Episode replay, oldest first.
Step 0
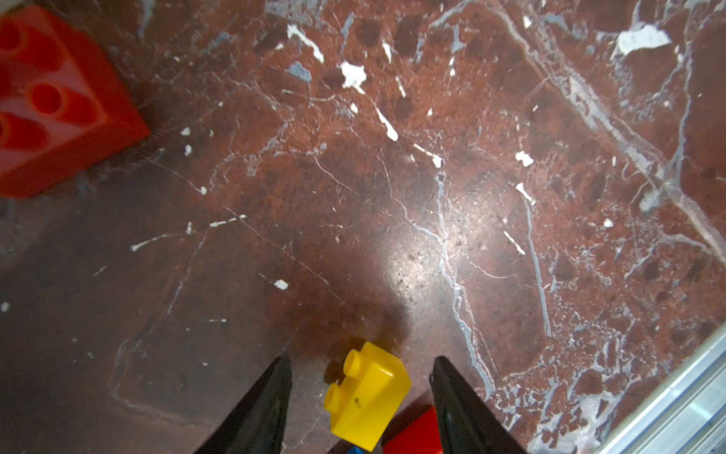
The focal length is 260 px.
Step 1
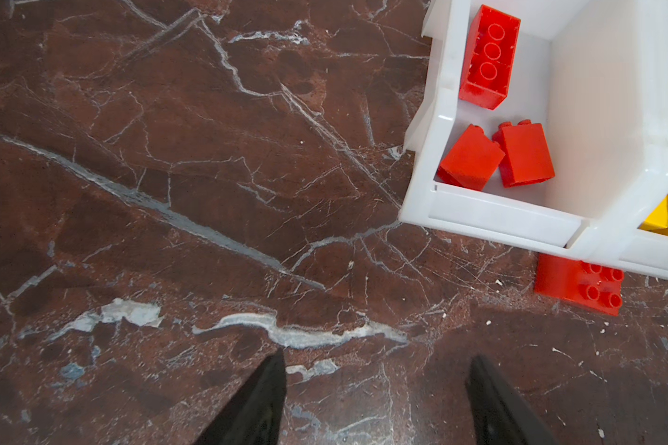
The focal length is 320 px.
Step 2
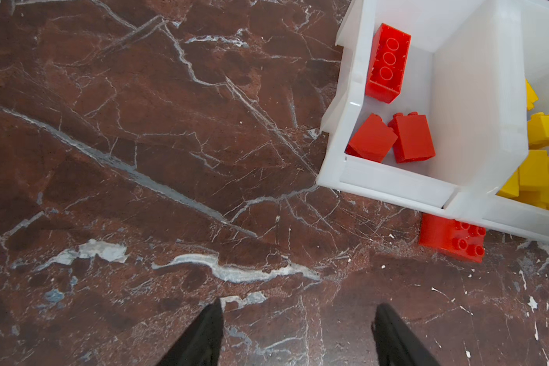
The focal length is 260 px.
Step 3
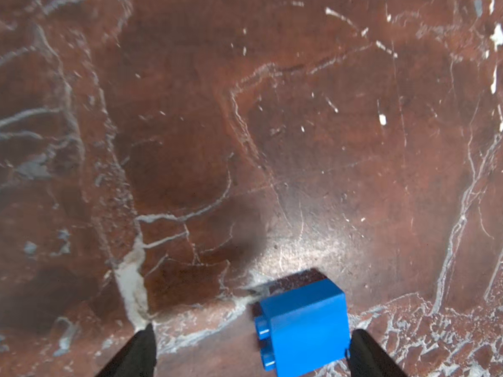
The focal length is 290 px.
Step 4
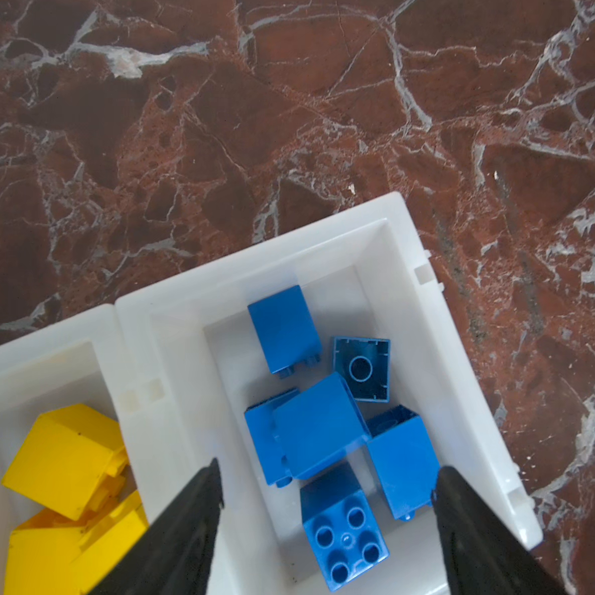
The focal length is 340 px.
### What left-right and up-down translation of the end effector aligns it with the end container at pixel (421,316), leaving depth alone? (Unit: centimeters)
Shift it 4.1 cm to the right and 1.5 cm up.

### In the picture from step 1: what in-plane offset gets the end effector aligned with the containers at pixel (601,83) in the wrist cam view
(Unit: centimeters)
Move the gripper 14.5 cm to the right and 5.5 cm up.

